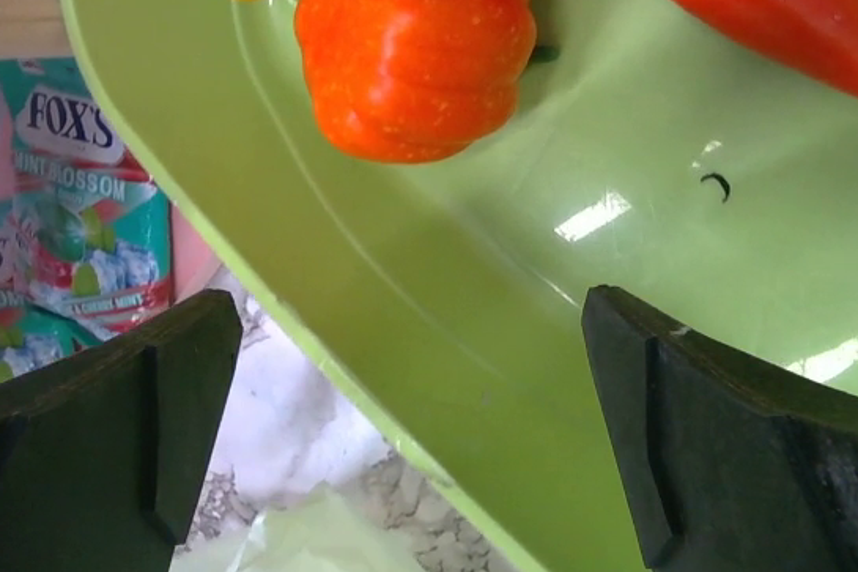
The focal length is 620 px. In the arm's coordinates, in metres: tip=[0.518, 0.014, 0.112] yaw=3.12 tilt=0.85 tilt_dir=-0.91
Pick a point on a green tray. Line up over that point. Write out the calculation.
Green tray: at (559, 204)
Where the gripper would land: (563, 225)
Gap right in the picture ≈ -0.001 m
Gap up in the picture ≈ 0.008 m
Picture right, in the arm's axes = (cos(yaw), sin(yaw)) = (cos(3.12), sin(3.12)) = (-1.000, 0.022)
Picture up, in the arm's axes = (-sin(yaw), cos(yaw)) = (-0.022, -1.000)
Move = gap right × picture right + gap up × picture up = -0.001 × (-1.000, 0.022) + 0.008 × (-0.022, -1.000) = (0.001, -0.008) m
New position = tip + move = (0.518, 0.014) + (0.001, -0.008) = (0.519, 0.006) m
Distance to move = √(0.001² + (-0.008)²) = 0.008 m
Lined up before moving (within 0.02 m)? 0.008 < 0.02, so yes
